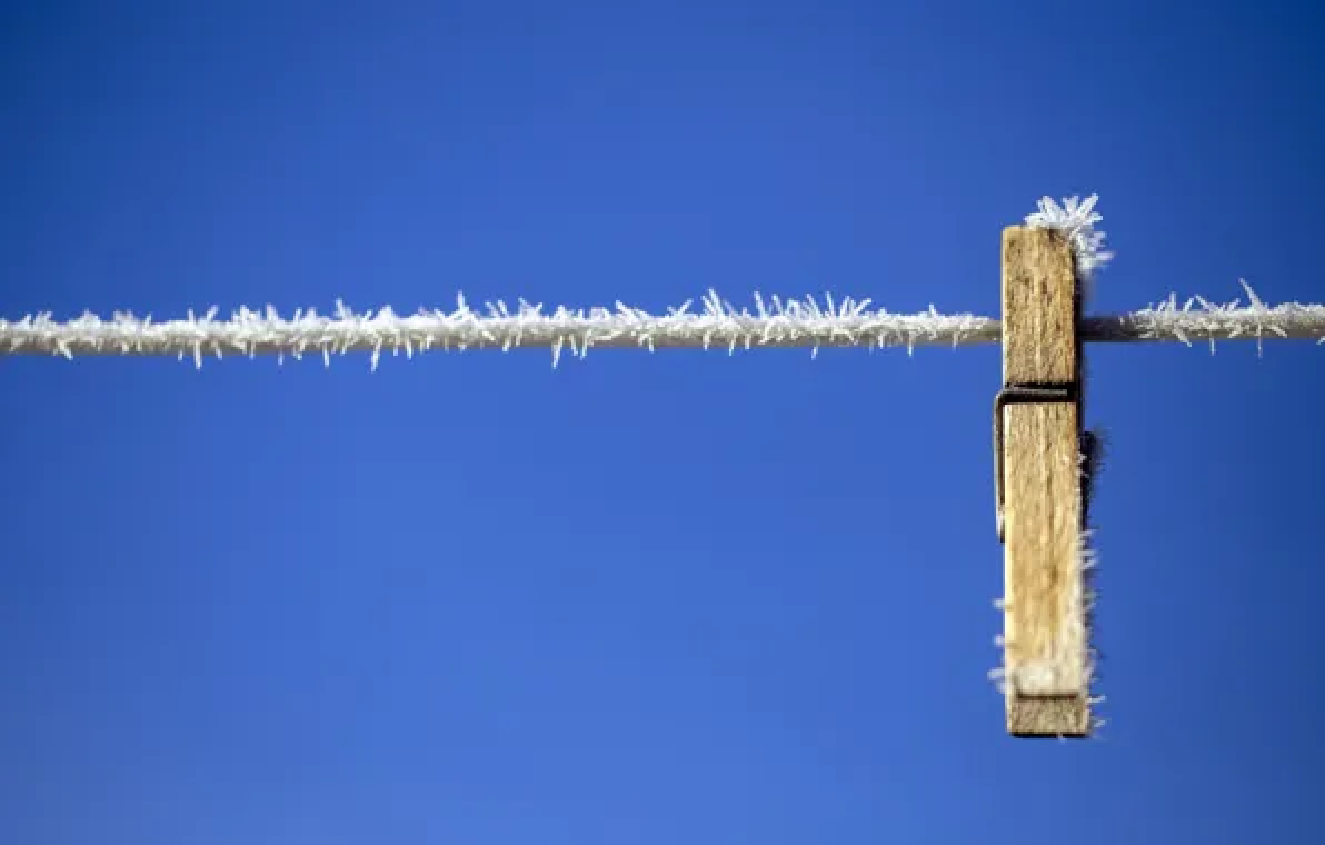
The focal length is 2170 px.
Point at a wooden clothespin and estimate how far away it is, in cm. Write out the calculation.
Position in the image: (1043, 490)
Opposite edges: (1030, 227), (1048, 734)
Apparent size = √((1048 - 1030)² + (734 - 227)²) = 507 px
Physical size ≈ 7.2 cm
Distance = focal length × physical size / apparent size = 2170 × 7.2 / 507 = 30.8 cm
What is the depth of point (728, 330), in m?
0.33
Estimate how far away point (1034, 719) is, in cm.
29.7
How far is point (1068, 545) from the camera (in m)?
0.30
